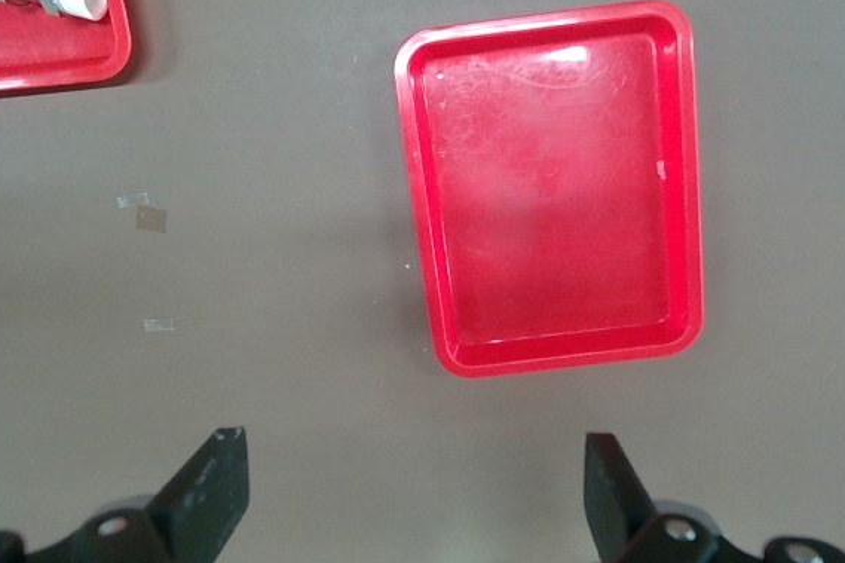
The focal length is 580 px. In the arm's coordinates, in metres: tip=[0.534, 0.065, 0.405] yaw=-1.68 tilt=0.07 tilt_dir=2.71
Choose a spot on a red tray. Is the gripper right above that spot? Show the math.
Red tray: at (550, 125)
Going straight down, the gripper lands at: (454, 220)
Error right in the image ≈ 0.092 m
Error up in the image ≈ 0.091 m
Image right, in the arm's axes = (cos(yaw), sin(yaw)) = (cos(-1.68), sin(-1.68)) = (-0.109, -0.994)
Image up, in the arm's axes = (-sin(yaw), cos(yaw)) = (0.994, -0.109)
Move = error right * image right + error up * image up = 0.092 * (-0.109, -0.994) + 0.091 * (0.994, -0.109) = (0.080, -0.101) m
Goal = tip + move = (0.534, 0.065) + (0.080, -0.101) = (0.614, -0.036) m
Distance to move = sqrt(0.080^2 + (-0.101)^2) = 0.129 m
Lined up (within 0.02 m)? 0.129 >= 0.02, so no
